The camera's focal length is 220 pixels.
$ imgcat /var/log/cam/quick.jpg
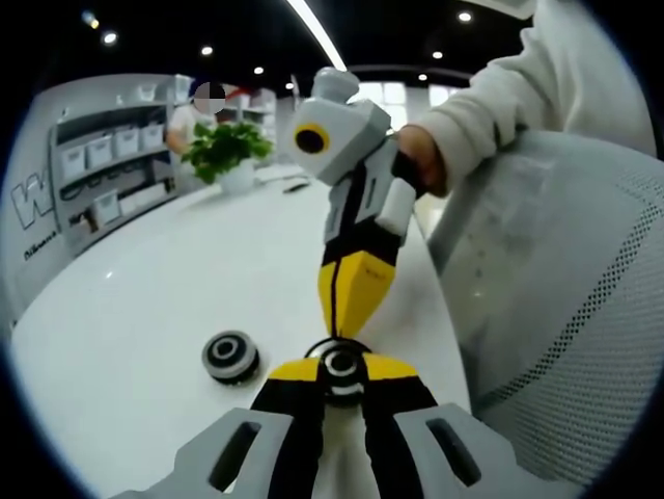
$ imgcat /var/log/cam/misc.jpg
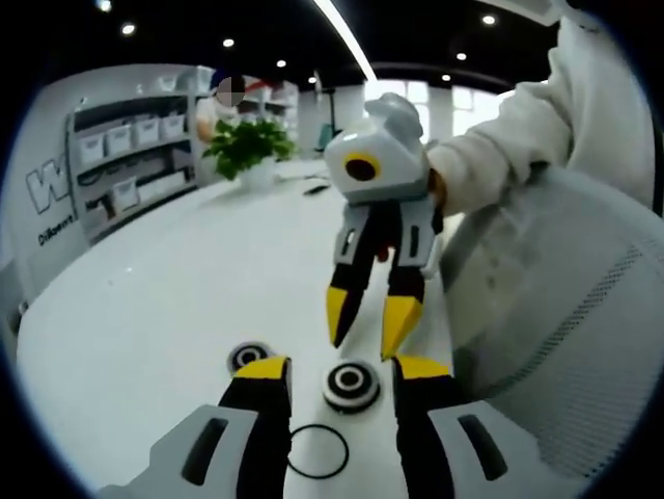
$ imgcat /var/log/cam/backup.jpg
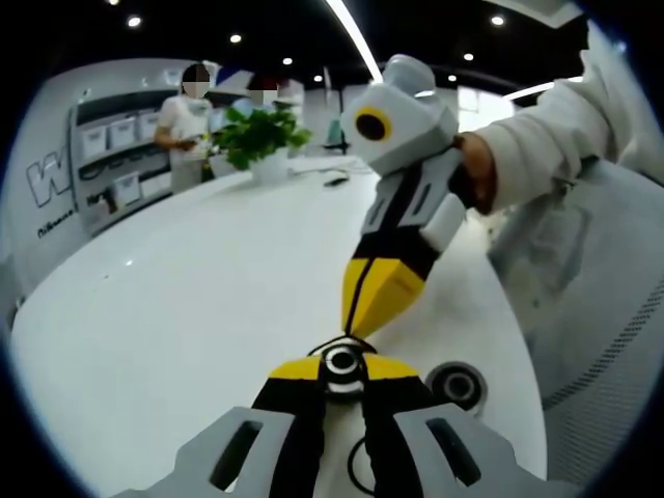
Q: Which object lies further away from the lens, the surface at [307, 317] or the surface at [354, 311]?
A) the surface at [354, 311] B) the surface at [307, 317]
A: B
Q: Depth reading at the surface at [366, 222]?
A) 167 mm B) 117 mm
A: A
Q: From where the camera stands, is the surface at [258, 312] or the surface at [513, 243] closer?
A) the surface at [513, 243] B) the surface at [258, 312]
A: B
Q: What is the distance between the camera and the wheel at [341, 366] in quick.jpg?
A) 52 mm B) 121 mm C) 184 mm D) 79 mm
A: B
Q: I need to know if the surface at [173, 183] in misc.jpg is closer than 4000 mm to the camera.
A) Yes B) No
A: A
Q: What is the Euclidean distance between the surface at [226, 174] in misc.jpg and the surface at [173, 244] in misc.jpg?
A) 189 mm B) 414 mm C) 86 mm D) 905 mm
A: B
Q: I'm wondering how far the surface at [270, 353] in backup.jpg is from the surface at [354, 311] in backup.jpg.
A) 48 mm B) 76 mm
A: B
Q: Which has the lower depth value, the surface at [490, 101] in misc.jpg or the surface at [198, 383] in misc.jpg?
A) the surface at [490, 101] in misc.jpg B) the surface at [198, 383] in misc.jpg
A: B
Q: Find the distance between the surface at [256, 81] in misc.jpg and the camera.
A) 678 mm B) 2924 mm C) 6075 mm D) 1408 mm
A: B
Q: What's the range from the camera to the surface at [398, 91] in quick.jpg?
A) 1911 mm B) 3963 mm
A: B
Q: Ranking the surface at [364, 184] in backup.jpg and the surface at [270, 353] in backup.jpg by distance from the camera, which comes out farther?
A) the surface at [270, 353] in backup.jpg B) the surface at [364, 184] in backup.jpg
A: B
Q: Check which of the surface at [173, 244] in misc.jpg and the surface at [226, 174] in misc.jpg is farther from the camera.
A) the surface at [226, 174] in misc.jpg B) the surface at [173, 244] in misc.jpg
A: A
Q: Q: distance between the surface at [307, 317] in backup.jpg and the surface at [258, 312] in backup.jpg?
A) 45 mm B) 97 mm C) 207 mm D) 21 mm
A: A
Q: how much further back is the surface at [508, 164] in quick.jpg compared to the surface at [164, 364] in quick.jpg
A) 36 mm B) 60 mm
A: B
